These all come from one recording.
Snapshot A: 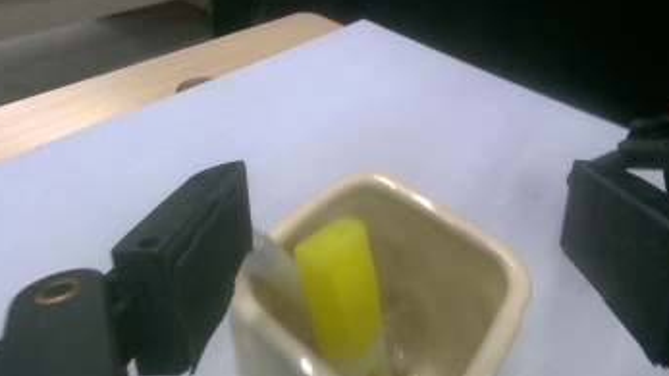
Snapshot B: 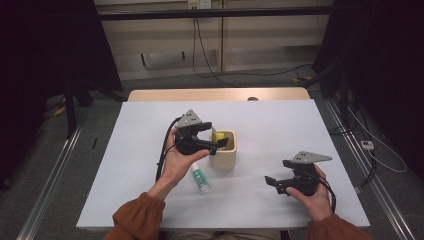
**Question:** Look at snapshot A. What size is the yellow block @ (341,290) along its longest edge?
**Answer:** roughly 4.1 cm

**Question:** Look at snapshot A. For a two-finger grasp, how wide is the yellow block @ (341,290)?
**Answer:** roughly 2.3 cm

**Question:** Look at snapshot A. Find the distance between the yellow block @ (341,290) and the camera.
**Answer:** roughly 12.4 cm

